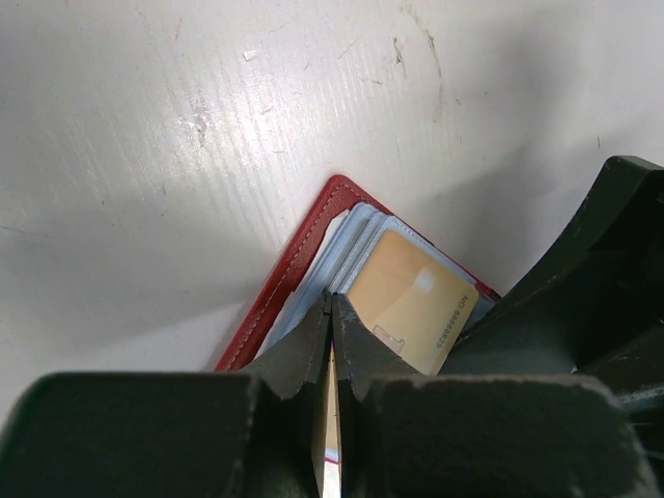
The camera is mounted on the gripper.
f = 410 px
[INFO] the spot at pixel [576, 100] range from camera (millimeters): 203
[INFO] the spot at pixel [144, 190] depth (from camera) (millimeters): 121
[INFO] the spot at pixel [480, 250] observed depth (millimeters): 198
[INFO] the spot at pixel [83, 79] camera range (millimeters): 107
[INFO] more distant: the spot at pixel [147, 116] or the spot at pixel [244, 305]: spot at pixel [244, 305]
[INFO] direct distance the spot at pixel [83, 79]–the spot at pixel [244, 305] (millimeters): 83
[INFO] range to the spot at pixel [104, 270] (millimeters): 122
